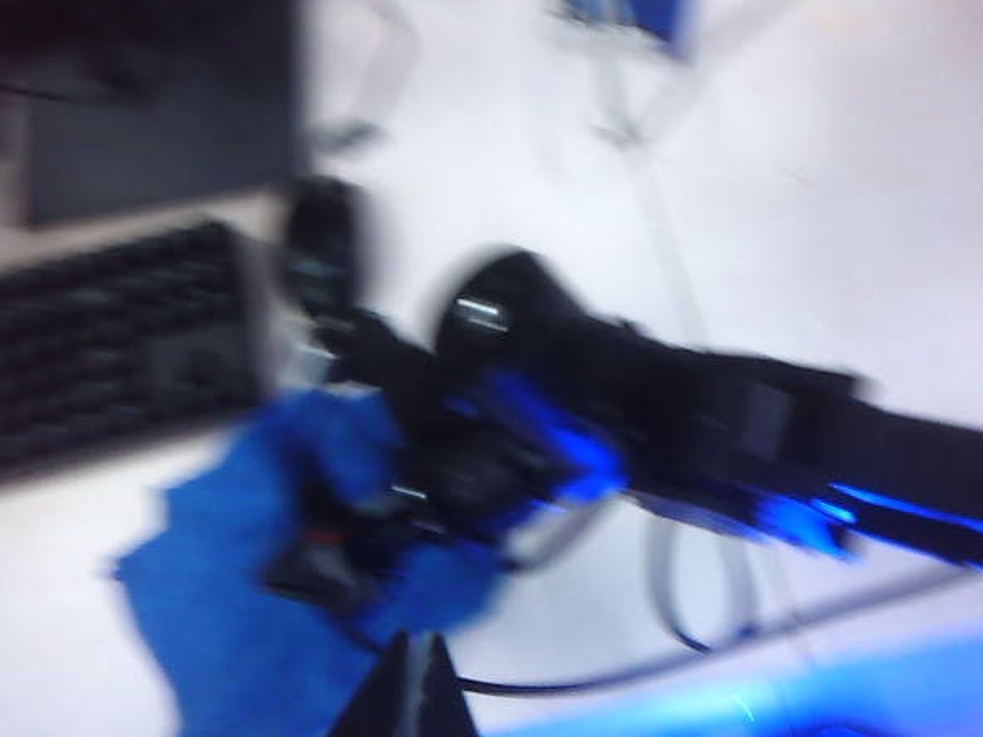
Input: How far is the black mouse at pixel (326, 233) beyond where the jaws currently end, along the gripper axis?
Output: That'd be 15.8 inches.
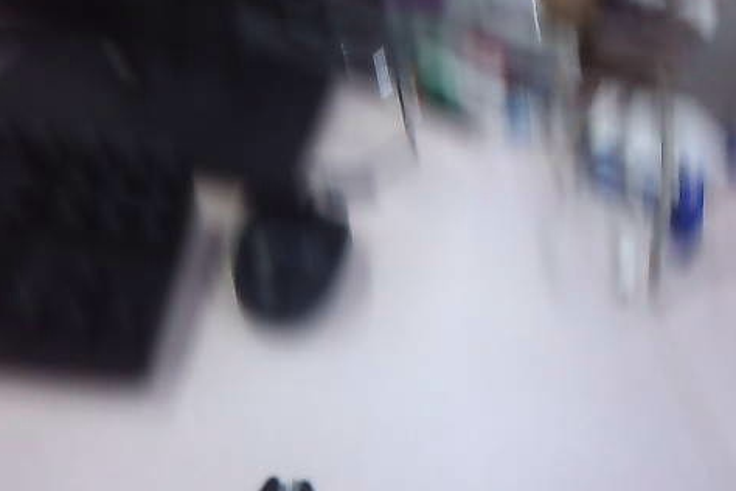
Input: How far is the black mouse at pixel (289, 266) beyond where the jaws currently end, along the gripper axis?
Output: That'd be 9.1 inches.
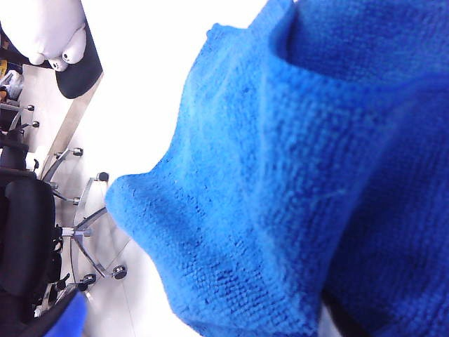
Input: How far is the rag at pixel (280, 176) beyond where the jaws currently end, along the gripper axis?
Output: That'd be 0.8 inches.
